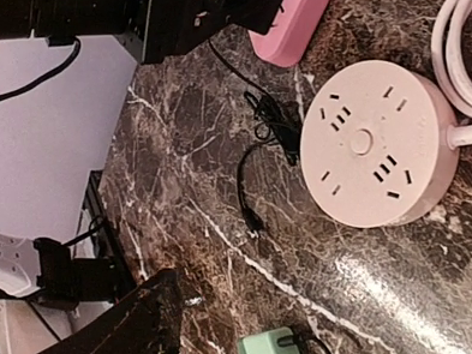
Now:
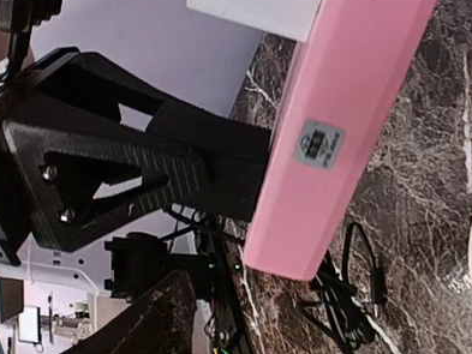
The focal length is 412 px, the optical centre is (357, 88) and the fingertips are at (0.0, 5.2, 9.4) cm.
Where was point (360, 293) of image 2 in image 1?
[237, 238]
